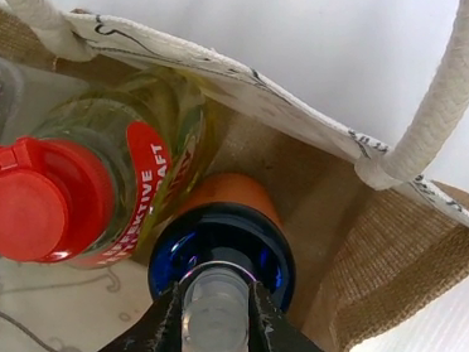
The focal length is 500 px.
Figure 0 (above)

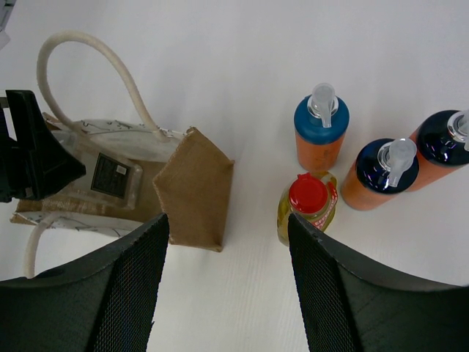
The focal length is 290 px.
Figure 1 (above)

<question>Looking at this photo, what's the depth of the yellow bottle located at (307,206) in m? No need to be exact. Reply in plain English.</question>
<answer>Roughly 0.21 m.</answer>
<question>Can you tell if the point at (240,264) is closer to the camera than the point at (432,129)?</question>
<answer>nope</answer>
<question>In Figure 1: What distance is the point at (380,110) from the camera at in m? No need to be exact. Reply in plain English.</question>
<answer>That's 0.41 m.</answer>
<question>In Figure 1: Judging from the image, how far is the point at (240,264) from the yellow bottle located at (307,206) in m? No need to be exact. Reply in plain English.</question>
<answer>Approximately 0.23 m.</answer>
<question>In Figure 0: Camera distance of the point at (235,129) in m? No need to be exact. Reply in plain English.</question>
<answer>The depth is 0.30 m.</answer>
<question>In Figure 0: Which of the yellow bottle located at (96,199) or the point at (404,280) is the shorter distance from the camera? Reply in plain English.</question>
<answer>The yellow bottle located at (96,199) is closer.</answer>
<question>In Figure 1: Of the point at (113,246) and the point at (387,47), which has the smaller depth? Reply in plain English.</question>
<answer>The point at (113,246) is nearer the lens.</answer>
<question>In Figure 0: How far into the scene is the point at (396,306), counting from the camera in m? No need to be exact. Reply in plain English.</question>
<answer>0.16 m from the camera.</answer>
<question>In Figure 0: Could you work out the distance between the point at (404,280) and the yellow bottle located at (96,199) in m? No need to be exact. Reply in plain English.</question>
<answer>I'd say 0.11 m.</answer>
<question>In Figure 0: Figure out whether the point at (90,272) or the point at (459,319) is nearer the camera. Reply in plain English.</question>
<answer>It's the point at (90,272).</answer>
